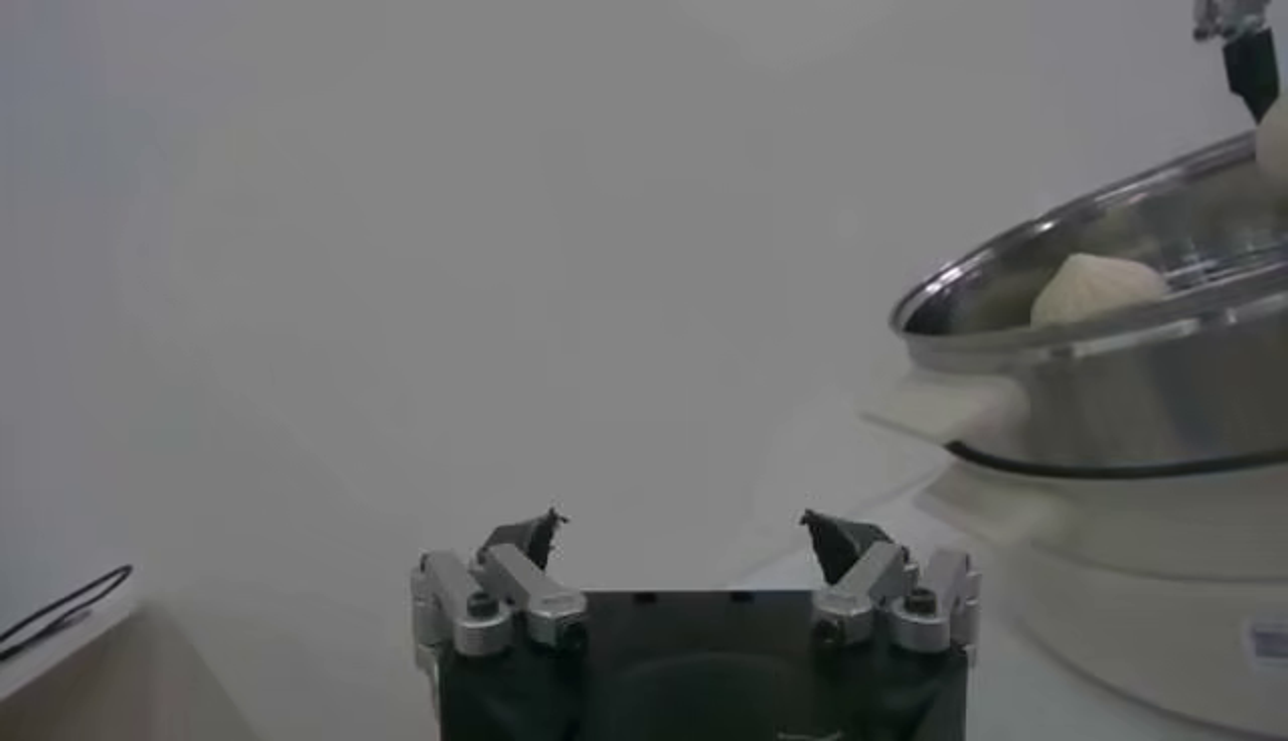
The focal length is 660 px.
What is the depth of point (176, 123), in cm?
55.7
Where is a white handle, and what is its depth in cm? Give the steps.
Pixel: (936, 407)
Endpoints: (875, 403), (1025, 415)
Apparent size = √((1025 − 875)² + (415 − 403)²) = 150 px
Physical size ≈ 7.3 cm
Distance = focal length × physical size / apparent size = 660 × 7.3 / 150 = 32.1 cm
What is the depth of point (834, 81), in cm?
61.3
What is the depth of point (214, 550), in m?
0.62
